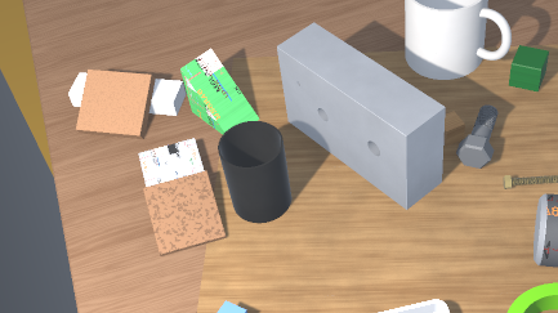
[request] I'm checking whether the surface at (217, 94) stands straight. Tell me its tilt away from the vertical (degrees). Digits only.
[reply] 46
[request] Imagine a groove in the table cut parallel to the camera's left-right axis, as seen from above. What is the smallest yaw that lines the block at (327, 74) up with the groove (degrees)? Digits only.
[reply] 50
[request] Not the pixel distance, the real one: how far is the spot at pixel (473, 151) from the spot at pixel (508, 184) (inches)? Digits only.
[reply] 1.9
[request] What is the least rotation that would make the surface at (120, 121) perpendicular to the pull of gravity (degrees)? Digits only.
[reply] 26
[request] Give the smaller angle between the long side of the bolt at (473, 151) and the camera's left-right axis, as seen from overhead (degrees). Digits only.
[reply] 68
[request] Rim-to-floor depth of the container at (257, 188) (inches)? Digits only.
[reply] 3.0
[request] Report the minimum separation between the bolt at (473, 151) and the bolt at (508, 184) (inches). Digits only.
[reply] 0.8
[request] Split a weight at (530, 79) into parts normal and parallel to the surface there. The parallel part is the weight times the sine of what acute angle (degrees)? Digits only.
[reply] 90
